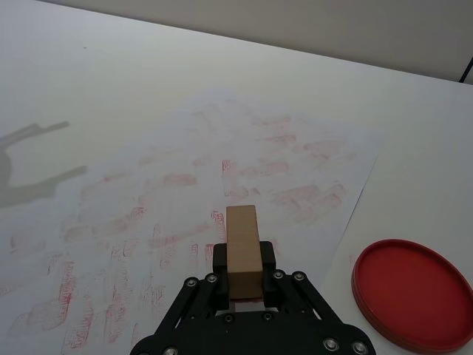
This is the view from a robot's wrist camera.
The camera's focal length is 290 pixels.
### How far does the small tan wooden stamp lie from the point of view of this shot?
About 6.6 in.

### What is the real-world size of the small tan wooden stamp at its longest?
2.1 in.

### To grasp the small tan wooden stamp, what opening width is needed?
About 0.7 in, judging by the image.

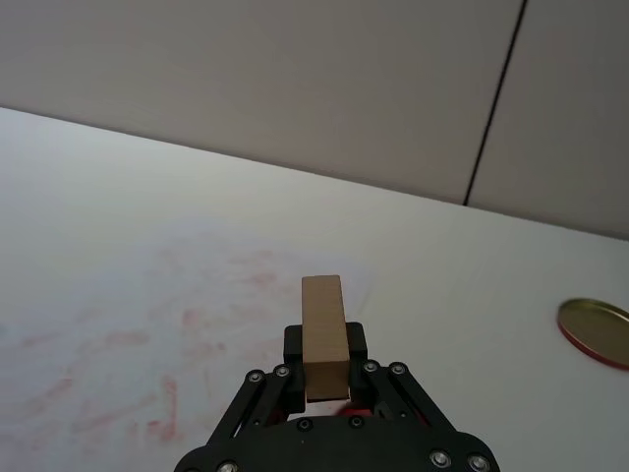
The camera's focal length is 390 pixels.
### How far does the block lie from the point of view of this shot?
About 6.4 in.

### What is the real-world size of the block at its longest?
2.1 in.

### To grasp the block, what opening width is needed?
About 0.7 in, judging by the image.

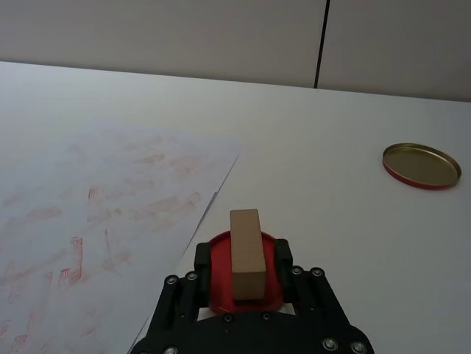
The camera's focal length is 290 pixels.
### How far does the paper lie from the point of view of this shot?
About 9.5 in.

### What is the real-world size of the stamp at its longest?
2.0 in.

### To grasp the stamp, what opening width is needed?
About 0.7 in, judging by the image.

